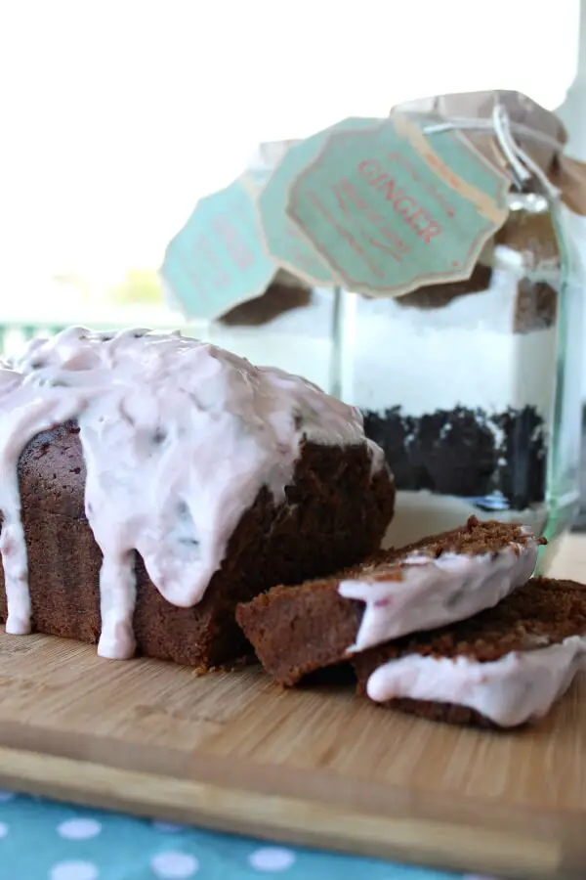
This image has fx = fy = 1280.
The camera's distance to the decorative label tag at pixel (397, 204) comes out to 19.9 inches.
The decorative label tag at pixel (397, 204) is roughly 3.7 inches across.
